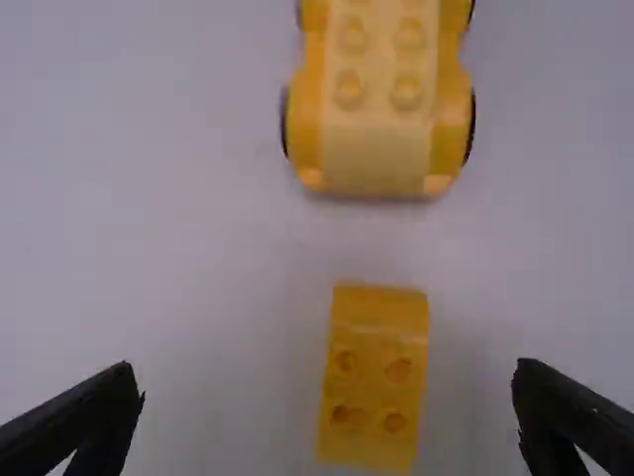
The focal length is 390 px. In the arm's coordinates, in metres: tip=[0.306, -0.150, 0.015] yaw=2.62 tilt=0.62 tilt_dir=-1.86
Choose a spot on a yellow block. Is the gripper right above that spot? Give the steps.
Yellow block: pixel (373, 381)
Going straight down, the gripper lands at: (341, 364)
Offset right in the picture ≈ 0.010 m
Offset up in the picture ≈ -0.005 m
Picture right, in the arm's axes = (cos(yaw), sin(yaw)) = (cos(2.62), sin(2.62)) = (-0.867, 0.498)
Picture up, in the arm's axes = (-sin(yaw), cos(yaw)) = (-0.498, -0.867)
Move = offset right × picture right + offset up × picture up = 0.010 × (-0.867, 0.498) + (-0.005) × (-0.498, -0.867) = (-0.006, 0.009) m
New position = tip + move = (0.306, -0.150) + (-0.006, 0.009) = (0.300, -0.141) m
Distance to move = √((-0.006)² + 0.009²) = 0.011 m
Lined up (within 0.02 m)? 0.011 < 0.02, so yes
